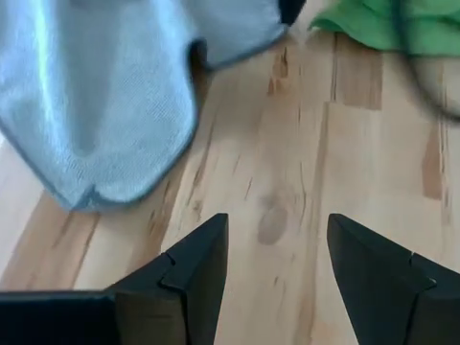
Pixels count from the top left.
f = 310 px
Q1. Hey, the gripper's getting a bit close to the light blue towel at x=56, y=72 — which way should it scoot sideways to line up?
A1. left

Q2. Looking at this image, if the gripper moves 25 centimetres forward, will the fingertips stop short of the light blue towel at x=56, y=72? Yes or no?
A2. No.

